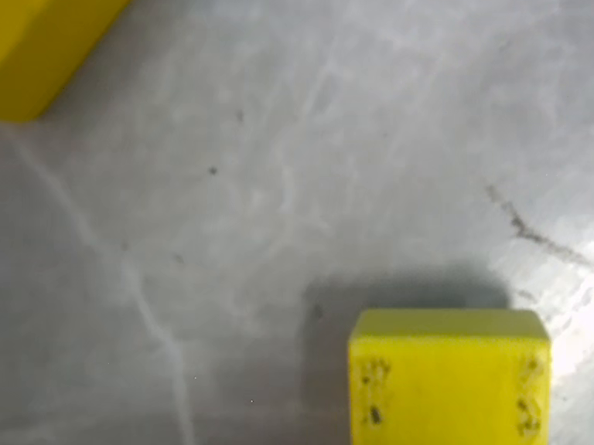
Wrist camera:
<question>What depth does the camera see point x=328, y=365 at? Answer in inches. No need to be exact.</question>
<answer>It's roughly 4 in from the lens.</answer>
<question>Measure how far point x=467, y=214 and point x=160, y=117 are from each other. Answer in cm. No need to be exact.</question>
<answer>That's roughly 5 cm.</answer>
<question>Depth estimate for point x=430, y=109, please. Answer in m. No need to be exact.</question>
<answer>Roughly 0.08 m.</answer>
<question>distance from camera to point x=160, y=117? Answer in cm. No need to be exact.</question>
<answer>Approximately 9 cm.</answer>
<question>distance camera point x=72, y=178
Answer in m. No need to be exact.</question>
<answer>The depth is 0.09 m.</answer>
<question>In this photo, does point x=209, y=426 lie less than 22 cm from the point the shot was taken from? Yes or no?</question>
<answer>yes</answer>
